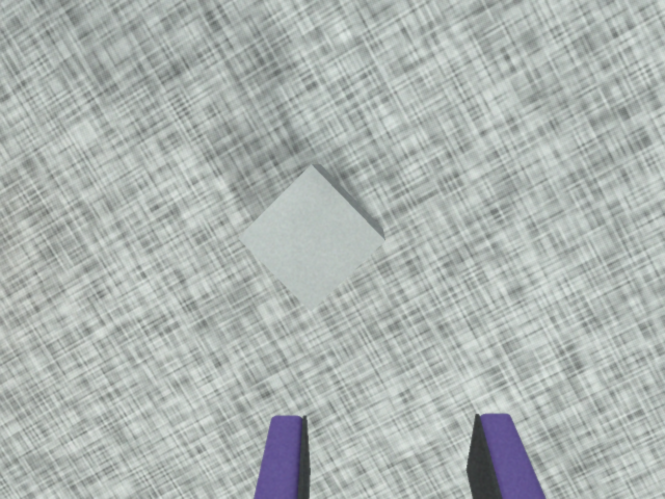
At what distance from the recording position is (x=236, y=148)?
229 millimetres

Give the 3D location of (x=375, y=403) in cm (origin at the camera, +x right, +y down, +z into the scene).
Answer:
(1.9, 6.6, 24.2)

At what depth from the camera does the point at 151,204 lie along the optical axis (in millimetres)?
235

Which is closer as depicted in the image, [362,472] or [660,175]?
[660,175]

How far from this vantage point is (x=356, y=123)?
225 mm

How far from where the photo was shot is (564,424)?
0.238 metres

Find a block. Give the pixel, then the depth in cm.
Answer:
(313, 236), 19.6 cm

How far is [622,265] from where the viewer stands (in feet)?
0.742

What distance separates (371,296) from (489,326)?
51 millimetres

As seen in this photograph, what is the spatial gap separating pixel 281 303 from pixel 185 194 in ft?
0.197

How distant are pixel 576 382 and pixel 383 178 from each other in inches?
4.61

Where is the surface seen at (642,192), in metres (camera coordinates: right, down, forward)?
(0.122, -0.022, 0.221)

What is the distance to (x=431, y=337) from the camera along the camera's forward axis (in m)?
0.236

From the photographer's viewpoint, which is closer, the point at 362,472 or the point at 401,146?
the point at 401,146

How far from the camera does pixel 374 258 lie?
232 millimetres

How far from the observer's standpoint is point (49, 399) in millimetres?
252

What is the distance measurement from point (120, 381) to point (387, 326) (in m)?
0.120
